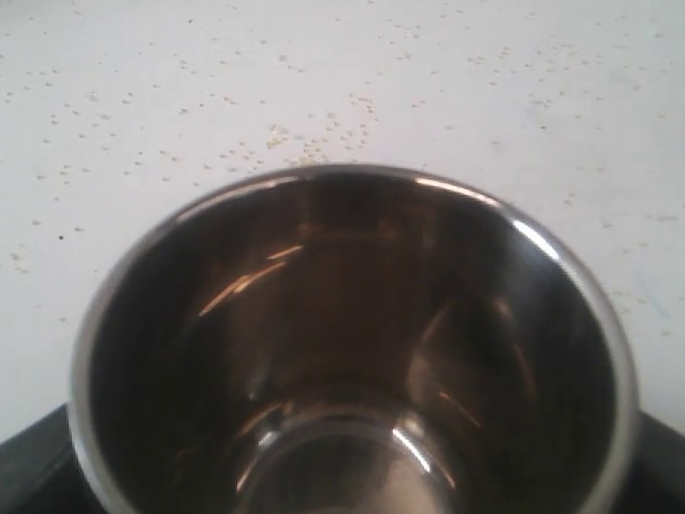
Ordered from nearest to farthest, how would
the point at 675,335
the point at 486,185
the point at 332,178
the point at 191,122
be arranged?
the point at 332,178
the point at 675,335
the point at 486,185
the point at 191,122

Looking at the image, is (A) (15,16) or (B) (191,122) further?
(A) (15,16)

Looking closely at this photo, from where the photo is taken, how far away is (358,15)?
29.4cm

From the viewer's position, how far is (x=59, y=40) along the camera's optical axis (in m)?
0.28

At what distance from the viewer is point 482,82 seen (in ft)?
0.83

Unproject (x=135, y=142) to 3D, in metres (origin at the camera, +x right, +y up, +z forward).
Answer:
(-0.086, 0.048, 0.230)

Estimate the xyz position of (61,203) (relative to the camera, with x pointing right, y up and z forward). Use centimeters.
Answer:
(-10.6, 2.0, 21.0)

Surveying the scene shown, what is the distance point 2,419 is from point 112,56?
18.4cm

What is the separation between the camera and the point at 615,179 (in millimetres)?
213

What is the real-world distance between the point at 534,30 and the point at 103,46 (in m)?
0.22

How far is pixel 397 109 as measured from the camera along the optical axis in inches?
9.48

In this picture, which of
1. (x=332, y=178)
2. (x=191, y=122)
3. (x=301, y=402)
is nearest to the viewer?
(x=332, y=178)

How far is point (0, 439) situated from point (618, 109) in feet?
0.83

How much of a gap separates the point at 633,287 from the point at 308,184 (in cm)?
12.7

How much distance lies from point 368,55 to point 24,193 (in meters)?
0.16

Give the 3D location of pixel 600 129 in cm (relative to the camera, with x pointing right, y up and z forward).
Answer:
(10.7, 5.3, 23.1)

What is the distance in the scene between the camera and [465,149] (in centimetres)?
22.4

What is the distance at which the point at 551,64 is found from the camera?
0.26 metres

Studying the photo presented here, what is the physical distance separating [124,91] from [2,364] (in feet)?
0.45

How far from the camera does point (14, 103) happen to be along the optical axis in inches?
9.79

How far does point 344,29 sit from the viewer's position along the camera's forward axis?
28.5cm

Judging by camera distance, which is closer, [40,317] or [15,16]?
[40,317]

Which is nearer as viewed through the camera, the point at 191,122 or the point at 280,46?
the point at 191,122
